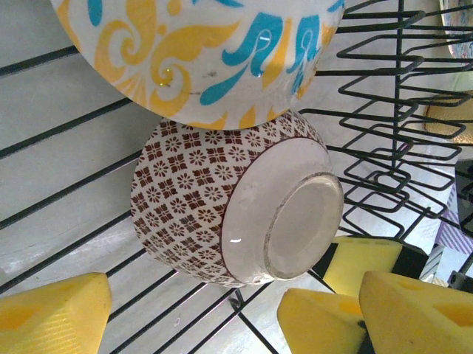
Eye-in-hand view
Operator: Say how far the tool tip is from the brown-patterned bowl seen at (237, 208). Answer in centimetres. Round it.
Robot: 3 cm
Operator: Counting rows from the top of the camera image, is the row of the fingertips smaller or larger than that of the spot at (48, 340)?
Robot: smaller
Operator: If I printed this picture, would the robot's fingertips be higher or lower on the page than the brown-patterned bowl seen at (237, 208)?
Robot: lower
